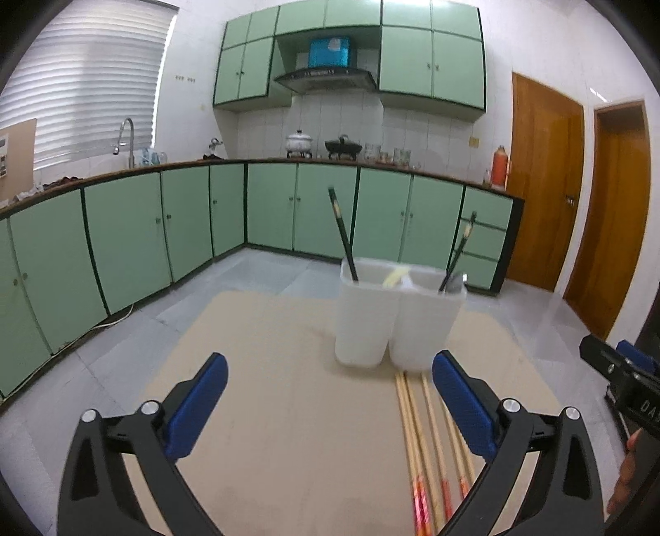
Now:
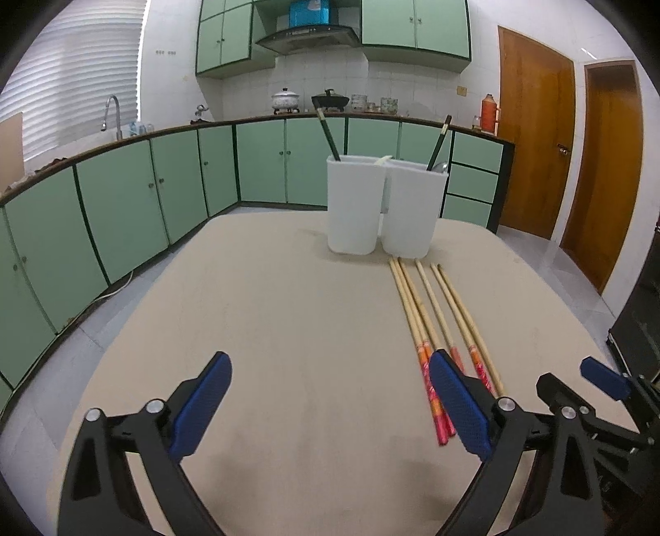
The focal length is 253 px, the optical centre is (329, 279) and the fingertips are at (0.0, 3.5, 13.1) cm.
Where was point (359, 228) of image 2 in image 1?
[368, 342]
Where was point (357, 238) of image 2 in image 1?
[365, 350]
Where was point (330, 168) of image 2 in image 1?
[346, 288]
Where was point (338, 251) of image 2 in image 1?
[345, 362]
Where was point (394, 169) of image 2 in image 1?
[409, 293]
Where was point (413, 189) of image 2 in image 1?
[427, 312]
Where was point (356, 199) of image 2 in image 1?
[370, 320]
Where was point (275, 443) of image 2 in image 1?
out of view
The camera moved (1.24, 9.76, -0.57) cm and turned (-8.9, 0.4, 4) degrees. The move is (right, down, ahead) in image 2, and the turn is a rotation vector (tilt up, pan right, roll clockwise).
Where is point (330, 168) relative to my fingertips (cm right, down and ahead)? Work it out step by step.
Same point in image 1: (346, 288)
Lens distortion: too large to triangulate
Estimated depth: about 28.1 cm
Right of the camera: about 0.1 cm
Down from the camera: about -13.4 cm
Offset = (right, down, depth) - fingertips = (0.1, -13.4, 28.1) - (0.0, 3.5, 13.1) = (0.1, -16.9, 15.0) cm
Between the fingers? no
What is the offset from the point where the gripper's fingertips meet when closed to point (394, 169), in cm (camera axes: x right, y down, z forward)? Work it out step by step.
Same point in image 1: (409, 293)
Lens distortion: too large to triangulate
Estimated depth: about 27.0 cm
Right of the camera: about 7.6 cm
Down from the camera: about -13.0 cm
Offset = (right, down, depth) - fingertips = (7.6, -13.0, 27.0) - (0.0, 3.5, 13.1) = (7.6, -16.5, 13.9) cm
Between the fingers? no
